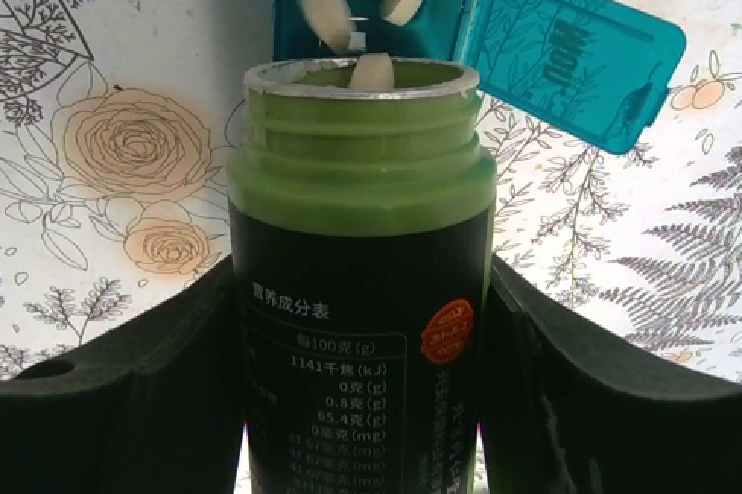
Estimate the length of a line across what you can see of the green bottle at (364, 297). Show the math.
Physical span: about 4.3 cm
Edge pixels: (239, 297), (482, 297)
Span in the image = 482 - 239 = 243 px
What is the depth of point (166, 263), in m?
0.193
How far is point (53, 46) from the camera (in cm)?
13.6
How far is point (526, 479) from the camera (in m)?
0.091
